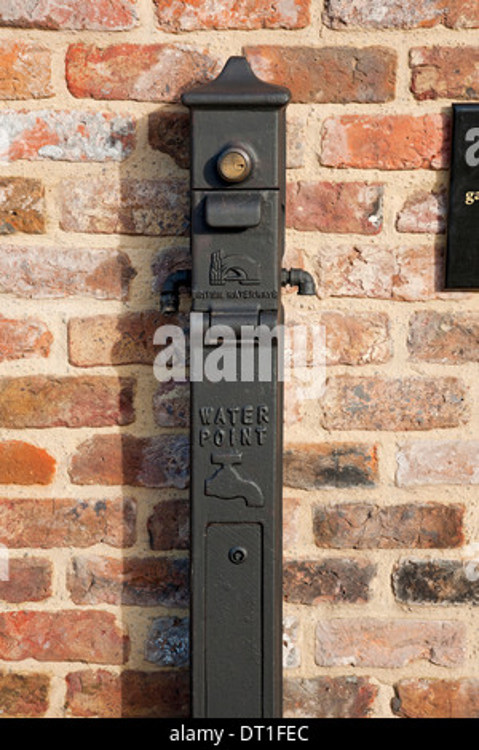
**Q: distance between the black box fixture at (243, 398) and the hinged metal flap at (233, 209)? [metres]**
0.25 m

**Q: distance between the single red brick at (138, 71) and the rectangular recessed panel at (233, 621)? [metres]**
0.77 m

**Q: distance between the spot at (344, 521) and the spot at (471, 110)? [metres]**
0.61 m

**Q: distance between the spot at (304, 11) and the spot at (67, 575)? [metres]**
0.87 m

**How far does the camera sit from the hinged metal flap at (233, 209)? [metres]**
1.45 m

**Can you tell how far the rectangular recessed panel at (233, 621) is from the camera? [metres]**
1.51 m

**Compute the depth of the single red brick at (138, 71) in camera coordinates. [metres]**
1.56 m

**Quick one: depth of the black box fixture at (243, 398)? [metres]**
1.49 m

